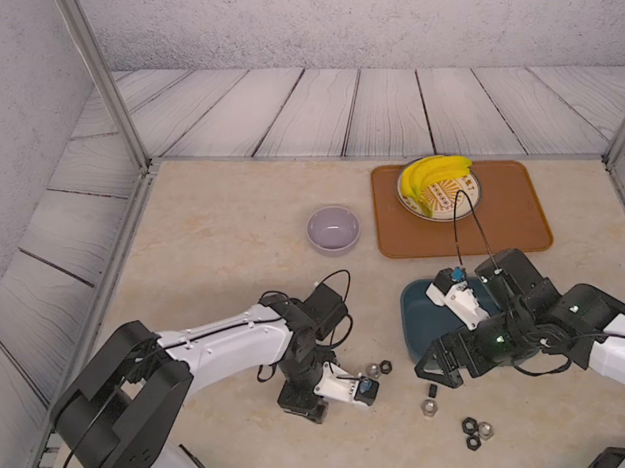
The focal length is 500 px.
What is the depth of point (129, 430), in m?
0.437
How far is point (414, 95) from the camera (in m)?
1.127
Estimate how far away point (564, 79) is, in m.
1.097
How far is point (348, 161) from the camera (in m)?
1.260
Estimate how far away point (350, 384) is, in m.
0.746
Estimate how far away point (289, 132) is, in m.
1.212
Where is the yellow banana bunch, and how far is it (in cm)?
(417, 175), 111.7 cm
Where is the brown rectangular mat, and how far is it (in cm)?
(511, 206), 112.2 cm
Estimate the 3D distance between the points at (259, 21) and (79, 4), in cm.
34.1
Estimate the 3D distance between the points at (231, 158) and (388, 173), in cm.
40.4
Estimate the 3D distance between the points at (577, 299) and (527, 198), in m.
0.612
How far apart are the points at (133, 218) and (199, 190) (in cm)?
16.2
